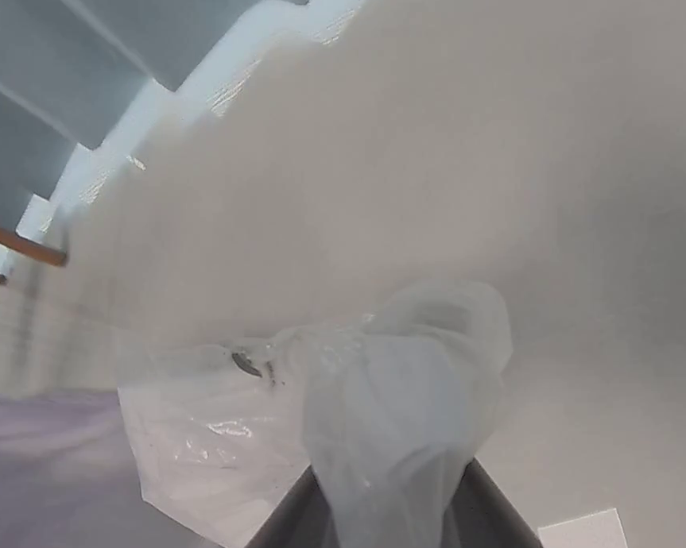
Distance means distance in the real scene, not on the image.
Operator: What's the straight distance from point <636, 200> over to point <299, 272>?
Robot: Somewhere around 27.5 cm.
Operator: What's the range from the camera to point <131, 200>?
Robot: It's 57.0 cm away.
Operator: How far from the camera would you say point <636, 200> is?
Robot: I'd estimate 23.2 cm.
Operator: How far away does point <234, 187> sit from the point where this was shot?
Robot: It's 45.0 cm away.
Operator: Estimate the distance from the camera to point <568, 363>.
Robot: Maybe 23.2 cm.
